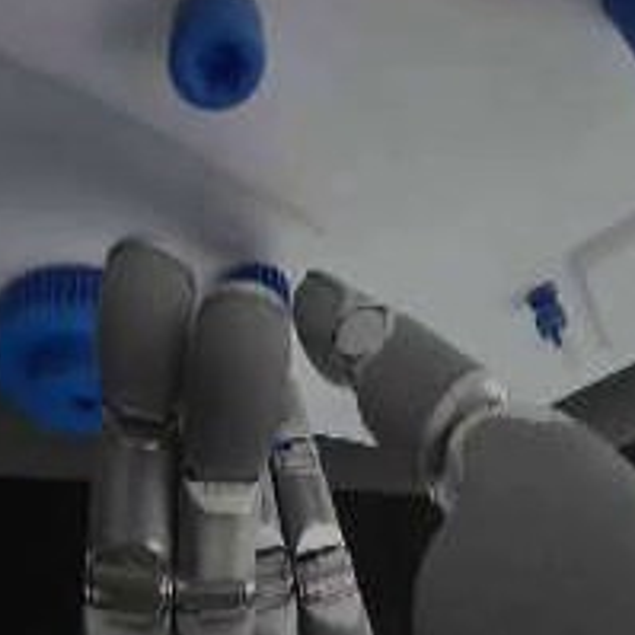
<question>Depth comparison between the blue peg located at [218, 39] and the surface at [304, 212]: which is farther?</question>
<answer>The surface at [304, 212] is further.</answer>
<question>Can you estimate how far the blue peg located at [218, 39] is from the surface at [563, 81]?</question>
<answer>Just about 2.9 inches.</answer>
<question>How far would I have to move to get from the surface at [493, 295] to the surface at [473, 36] in a straight line?</question>
<answer>Looks like 4.1 inches.</answer>
<question>Can you see whether the surface at [493, 295] or the surface at [473, 36] is farther from the camera?</question>
<answer>That would be the surface at [493, 295].</answer>
<question>closer to camera: the surface at [528, 7] or the surface at [429, 189]?</question>
<answer>The surface at [528, 7], it seems.</answer>
<question>The surface at [563, 81] is less than 1.4 inches from camera, true? Yes or no?</question>
<answer>No</answer>
